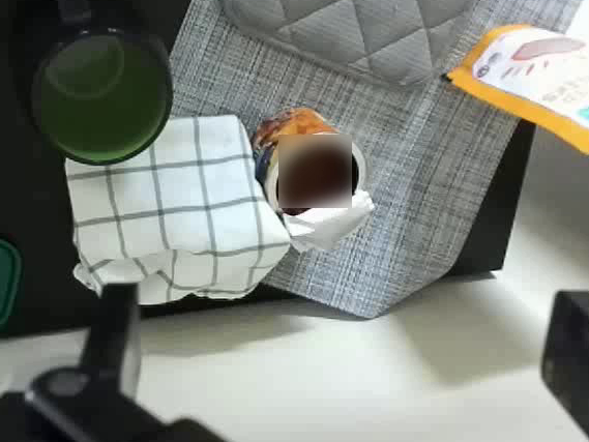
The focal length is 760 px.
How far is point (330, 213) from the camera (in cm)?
60.5
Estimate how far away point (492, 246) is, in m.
0.755
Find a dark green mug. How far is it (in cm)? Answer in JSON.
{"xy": [95, 60], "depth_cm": 46.3}
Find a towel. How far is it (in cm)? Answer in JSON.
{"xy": [178, 228], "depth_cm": 58.7}
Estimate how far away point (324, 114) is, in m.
0.635
